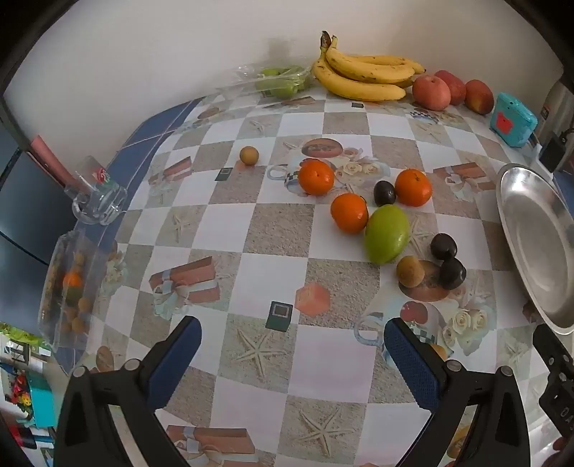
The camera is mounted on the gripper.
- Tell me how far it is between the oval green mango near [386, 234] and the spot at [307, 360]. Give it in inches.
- Around 4.8 inches.
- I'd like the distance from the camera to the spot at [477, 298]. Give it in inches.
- Depth: 6.0 inches.
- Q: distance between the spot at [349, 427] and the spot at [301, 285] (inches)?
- Roughly 5.2 inches.
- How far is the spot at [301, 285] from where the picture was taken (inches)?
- Approximately 7.6 inches.
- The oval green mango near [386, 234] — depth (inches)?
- 6.5 inches or so.
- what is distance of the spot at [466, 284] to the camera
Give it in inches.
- The camera is 6.3 inches from the spot at [466, 284].
